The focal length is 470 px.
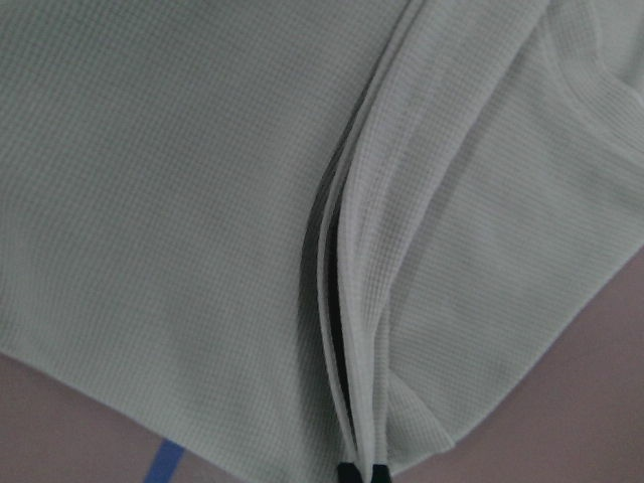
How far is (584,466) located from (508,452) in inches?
1.84

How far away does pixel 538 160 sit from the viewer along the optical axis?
20.4 cm

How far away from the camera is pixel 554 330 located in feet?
0.719

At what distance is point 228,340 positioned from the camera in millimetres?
187

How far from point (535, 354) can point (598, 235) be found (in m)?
0.062

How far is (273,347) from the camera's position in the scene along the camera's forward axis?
0.620 ft

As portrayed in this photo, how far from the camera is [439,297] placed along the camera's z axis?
0.205m

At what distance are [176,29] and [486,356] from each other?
7.38 inches

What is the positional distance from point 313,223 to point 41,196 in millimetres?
99

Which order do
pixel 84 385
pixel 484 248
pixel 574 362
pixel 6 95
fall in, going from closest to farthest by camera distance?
pixel 6 95, pixel 84 385, pixel 484 248, pixel 574 362

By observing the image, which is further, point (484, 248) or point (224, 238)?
point (484, 248)

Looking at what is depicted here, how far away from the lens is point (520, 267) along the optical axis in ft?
0.692

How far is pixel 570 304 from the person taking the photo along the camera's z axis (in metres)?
0.218

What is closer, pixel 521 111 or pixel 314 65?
pixel 314 65

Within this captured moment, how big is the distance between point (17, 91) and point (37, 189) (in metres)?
0.034

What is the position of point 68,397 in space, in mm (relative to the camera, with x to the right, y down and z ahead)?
(-103, 64, 187)

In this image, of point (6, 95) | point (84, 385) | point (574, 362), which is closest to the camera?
point (6, 95)

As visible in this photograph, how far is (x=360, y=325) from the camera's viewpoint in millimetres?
184

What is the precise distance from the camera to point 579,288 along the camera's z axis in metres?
0.218

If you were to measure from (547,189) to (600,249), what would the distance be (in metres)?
0.040

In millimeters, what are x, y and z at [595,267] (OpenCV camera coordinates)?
(127, 13, 217)

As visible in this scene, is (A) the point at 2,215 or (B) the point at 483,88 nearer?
(A) the point at 2,215

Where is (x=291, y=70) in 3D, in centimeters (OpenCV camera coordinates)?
(-1.2, -6.4, 17.5)
